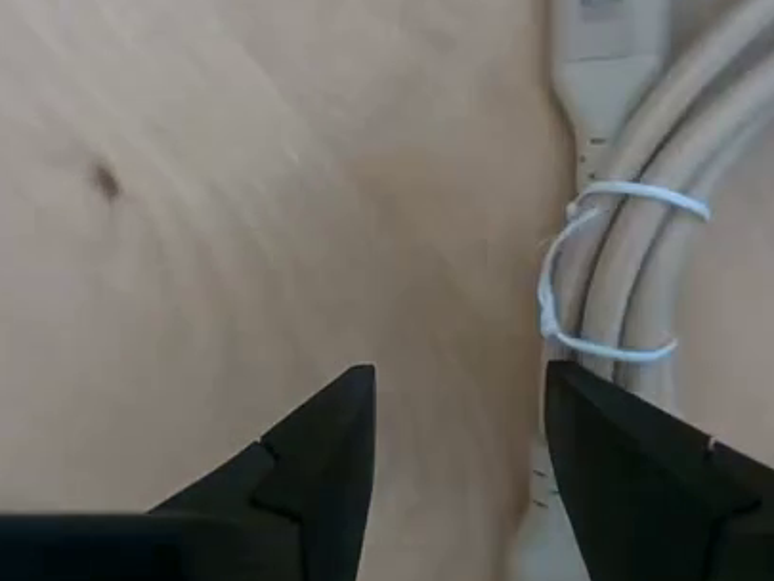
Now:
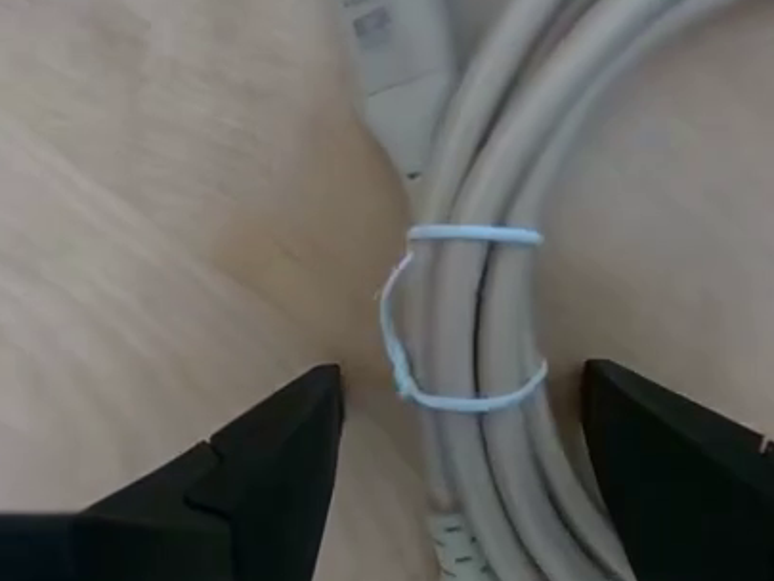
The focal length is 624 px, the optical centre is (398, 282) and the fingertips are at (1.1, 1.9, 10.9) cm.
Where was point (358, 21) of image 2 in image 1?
out of view
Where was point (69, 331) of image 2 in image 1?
[201, 214]
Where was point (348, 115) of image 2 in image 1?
[533, 75]
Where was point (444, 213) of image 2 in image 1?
[633, 175]
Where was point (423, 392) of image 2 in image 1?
[565, 334]
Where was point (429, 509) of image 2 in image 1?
[534, 434]
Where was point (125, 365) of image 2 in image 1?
[247, 257]
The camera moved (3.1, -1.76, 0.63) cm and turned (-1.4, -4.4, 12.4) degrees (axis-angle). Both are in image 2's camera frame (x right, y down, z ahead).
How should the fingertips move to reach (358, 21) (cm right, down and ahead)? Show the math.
Same point in image 1: out of view, so can't triangulate
Depth ≈ 10.3 cm
Right of the camera = (x - centre x) · depth / focal length = (358 - 398) · 10.3 / 624 = -0.7 cm
Down from the camera = (y - centre y) · depth / focal length = (21 - 282) · 10.3 / 624 = -4.3 cm
From the fingertips = (right, down, depth) - fingertips = (-0.7, -4.3, 10.3) - (1.1, 1.9, 10.9) = (-1.8, -6.2, -0.6) cm
Between the fingers? no
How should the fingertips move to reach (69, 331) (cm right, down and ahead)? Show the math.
Same point in image 1: (201, 214)
Lens distortion: small
With the camera's turn undone = (201, 214) rotated by (1.4, 4.4, -12.4) degrees = (241, 238)
Shift in x = 241 - 69 = 172 px
Pixels from centre = 241 - 398 = -157 px
Depth = (focal length · move right - pixels from centre · move ahead) / shift = (624 · 3.1 - (-157) · 0.63) / 172 = (1934.4 - (-98.91)) / 172 = 2033.31 / 172 = 11.8 cm
Right of the camera = (x - centre x) · depth / focal length = (69 - 398) · 11.8 / 624 = -6.2 cm
Down from the camera = (y - centre y) · depth / focal length = (331 - 282) · 11.8 / 624 = 0.9 cm
From the fingertips = (right, down, depth) - fingertips = (-6.2, 0.9, 11.8) - (1.1, 1.9, 10.9) = (-7.3, -1.0, 0.9) cm
Between the fingers? no
